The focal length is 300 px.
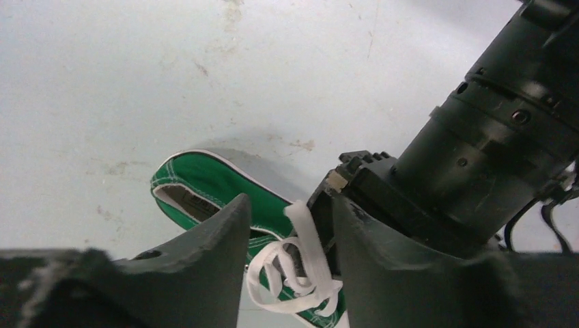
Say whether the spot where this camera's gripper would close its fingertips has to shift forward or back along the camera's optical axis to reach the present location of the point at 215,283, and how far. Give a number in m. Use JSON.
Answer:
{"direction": "back", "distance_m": 0.046}

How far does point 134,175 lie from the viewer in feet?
0.828

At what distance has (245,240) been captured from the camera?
0.502ft

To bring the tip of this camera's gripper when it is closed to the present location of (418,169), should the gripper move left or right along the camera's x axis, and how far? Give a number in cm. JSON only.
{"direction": "right", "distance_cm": 5.9}

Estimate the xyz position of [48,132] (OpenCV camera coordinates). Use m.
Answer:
(-0.194, -0.026, 0.232)

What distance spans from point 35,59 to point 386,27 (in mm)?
323

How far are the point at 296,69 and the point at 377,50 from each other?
9.5 cm

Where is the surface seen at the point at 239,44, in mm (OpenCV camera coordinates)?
(-49, -111, 272)

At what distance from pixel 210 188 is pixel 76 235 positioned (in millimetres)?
129

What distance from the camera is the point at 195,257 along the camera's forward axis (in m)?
0.084

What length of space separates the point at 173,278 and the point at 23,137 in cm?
24.6

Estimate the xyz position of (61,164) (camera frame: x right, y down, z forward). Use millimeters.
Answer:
(-187, 0, 236)

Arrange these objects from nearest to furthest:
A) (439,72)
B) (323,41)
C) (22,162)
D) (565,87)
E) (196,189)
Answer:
(565,87)
(196,189)
(22,162)
(323,41)
(439,72)

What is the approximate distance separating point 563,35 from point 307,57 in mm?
214

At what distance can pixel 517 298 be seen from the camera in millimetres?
39

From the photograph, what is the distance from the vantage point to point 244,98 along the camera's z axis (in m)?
0.276

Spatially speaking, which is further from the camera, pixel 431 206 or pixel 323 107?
pixel 323 107

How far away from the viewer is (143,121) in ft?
0.827

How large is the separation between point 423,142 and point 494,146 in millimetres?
29

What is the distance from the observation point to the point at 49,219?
235mm

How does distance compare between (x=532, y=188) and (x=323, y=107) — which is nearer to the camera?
(x=532, y=188)

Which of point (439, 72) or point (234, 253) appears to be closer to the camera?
point (234, 253)

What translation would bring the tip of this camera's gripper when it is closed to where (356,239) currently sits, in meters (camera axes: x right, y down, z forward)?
(0.027, 0.012, -0.032)

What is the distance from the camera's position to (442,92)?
1.125ft

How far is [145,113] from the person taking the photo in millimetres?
252

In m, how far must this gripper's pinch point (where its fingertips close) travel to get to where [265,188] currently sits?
0.119

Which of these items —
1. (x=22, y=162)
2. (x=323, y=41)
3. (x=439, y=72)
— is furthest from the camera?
(x=439, y=72)
